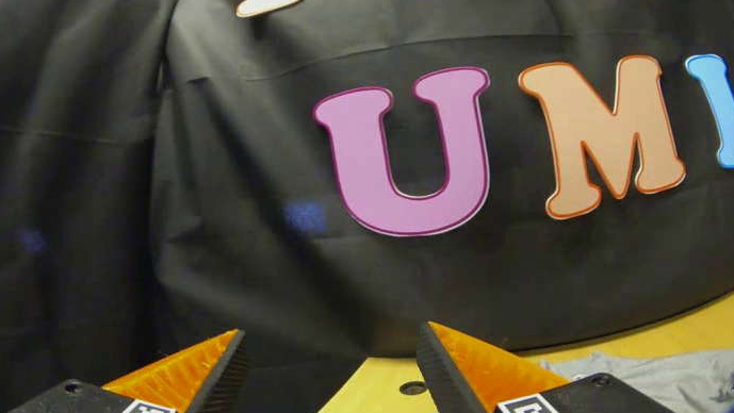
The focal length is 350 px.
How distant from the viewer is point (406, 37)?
23.53 inches

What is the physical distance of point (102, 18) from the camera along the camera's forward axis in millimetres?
434

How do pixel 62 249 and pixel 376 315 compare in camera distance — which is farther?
pixel 376 315

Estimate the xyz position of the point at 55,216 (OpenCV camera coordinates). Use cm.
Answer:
(-48.5, 3.3, 37.2)

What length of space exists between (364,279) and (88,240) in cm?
52.4

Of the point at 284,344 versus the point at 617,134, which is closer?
the point at 617,134

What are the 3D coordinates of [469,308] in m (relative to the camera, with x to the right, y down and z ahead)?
(0.199, 0.224, 0.613)

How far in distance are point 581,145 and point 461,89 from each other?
249 millimetres

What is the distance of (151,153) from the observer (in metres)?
0.640

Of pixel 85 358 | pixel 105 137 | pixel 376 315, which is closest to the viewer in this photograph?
pixel 85 358

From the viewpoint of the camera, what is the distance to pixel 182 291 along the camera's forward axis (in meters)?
0.643

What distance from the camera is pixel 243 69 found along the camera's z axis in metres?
0.658

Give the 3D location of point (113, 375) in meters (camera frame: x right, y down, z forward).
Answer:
(-0.451, 0.376, 0.428)

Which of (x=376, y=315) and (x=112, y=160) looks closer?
(x=112, y=160)

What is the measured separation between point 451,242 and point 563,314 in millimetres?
300

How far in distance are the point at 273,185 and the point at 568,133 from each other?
578mm

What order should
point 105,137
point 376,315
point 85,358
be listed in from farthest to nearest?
point 376,315, point 105,137, point 85,358

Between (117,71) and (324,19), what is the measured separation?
0.466m

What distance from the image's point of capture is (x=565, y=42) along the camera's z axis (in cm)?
52.1

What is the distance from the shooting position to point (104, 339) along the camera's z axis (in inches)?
17.24

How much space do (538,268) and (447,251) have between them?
18.1cm

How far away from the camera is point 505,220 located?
0.569 m

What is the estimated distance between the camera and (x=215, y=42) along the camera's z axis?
661 millimetres
